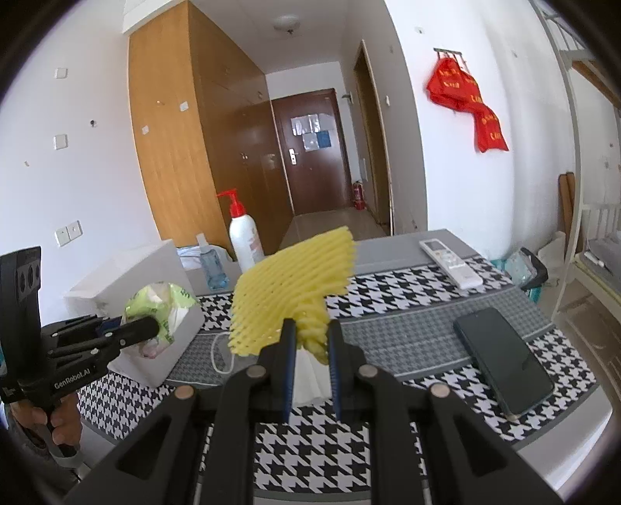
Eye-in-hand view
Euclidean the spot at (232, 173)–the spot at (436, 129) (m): 1.5
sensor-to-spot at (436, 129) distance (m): 1.0
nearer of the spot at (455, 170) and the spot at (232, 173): spot at (455, 170)
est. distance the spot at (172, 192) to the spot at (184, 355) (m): 1.5
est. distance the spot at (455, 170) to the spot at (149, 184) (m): 2.0
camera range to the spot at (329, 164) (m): 3.6
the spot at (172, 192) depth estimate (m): 1.4
